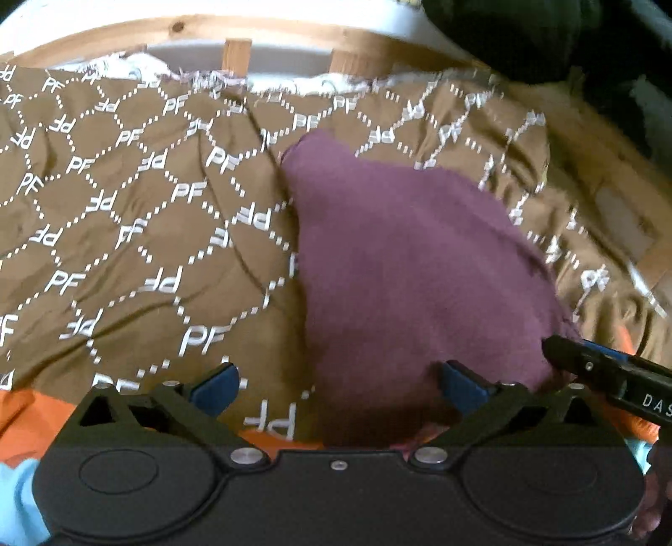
Q1. Quick check: how far is the surface at 257,308 from the surface at 185,91?
A1. My estimate is 336mm.

Q2. Along the viewing direction, how far away is the surface at 257,308?
A2. 224mm or so.

Q3. How far away does the surface at 185,91 sit from the point where this was shot?
A3. The depth is 326mm.

Q4. depth of the surface at 215,245
A4. Around 246mm.

Q5. Which sits further from the lens, the surface at 289,355 or the surface at 278,275?
A5. It's the surface at 278,275.

